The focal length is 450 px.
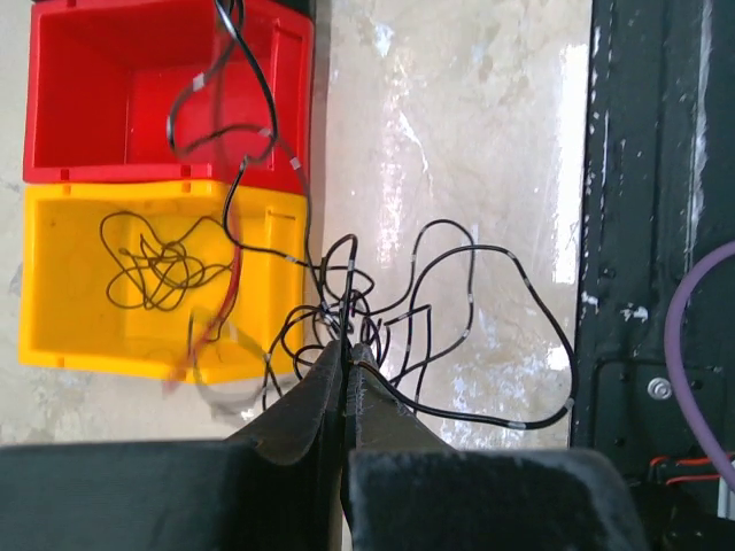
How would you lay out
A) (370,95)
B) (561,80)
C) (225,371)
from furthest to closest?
(370,95)
(561,80)
(225,371)

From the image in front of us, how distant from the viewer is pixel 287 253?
29.8cm

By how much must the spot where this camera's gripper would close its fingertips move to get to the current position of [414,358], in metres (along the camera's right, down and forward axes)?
(0.036, 0.031, 0.167)

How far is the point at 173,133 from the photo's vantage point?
356 millimetres

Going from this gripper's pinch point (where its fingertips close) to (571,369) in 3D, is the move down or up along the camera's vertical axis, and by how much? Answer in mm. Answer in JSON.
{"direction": "down", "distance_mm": 35}

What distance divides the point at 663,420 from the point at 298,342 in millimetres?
238

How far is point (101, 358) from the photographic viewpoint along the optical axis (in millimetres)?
278

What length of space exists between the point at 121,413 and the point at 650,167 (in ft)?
1.423

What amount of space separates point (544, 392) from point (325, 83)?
26.9cm

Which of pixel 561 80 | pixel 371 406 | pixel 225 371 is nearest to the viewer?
pixel 371 406

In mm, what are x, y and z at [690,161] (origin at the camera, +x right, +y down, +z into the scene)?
(196, -73, 274)

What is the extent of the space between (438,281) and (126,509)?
28.9 cm

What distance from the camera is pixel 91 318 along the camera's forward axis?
325 millimetres

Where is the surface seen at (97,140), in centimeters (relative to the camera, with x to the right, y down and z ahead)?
(-20.9, -10.4, 33.4)

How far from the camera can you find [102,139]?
1.110 feet

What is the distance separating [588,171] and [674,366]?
0.132 metres

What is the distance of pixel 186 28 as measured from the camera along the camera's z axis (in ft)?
0.986

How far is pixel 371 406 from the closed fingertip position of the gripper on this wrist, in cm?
5.8

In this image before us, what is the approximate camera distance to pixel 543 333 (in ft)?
0.974

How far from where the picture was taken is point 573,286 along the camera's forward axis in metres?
0.293

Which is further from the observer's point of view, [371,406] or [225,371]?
[225,371]

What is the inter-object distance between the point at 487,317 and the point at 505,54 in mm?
180

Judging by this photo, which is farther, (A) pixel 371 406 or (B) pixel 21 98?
(B) pixel 21 98

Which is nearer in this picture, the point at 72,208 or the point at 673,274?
the point at 673,274

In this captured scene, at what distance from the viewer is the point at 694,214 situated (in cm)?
27.3

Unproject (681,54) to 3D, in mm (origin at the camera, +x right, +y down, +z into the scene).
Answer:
(191, -140, 276)

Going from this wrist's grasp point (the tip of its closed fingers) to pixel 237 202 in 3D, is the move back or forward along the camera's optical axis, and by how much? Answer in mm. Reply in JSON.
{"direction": "forward", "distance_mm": 130}
